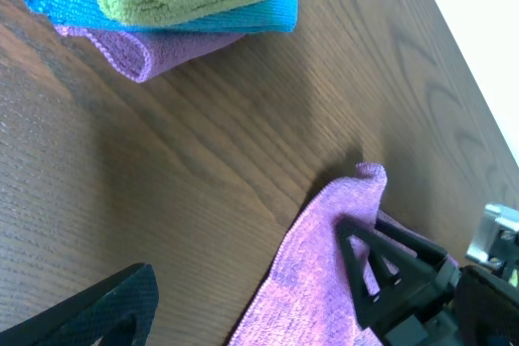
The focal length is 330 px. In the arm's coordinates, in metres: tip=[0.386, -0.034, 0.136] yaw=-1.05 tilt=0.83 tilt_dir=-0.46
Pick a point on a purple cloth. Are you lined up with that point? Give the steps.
Purple cloth: at (143, 53)
Going straight down, the gripper lands at: (142, 213)
Gap right in the picture ~ -0.011 m
Gap up in the picture ~ 0.088 m
Picture right, in the arm's axes = (cos(yaw), sin(yaw)) = (cos(-1.05), sin(-1.05)) = (0.498, -0.867)
Picture up, in the arm's axes = (-sin(yaw), cos(yaw)) = (0.867, 0.498)
Move = gap right * picture right + gap up * picture up = -0.011 * (0.498, -0.867) + 0.088 * (0.867, 0.498) = (0.071, 0.053) m
New position = tip + move = (0.386, -0.034) + (0.071, 0.053) = (0.457, 0.019) m
Distance to move = sqrt(0.071**2 + 0.053**2) = 0.089 m
Lined up (within 0.02 m)? 0.089 >= 0.02, so no
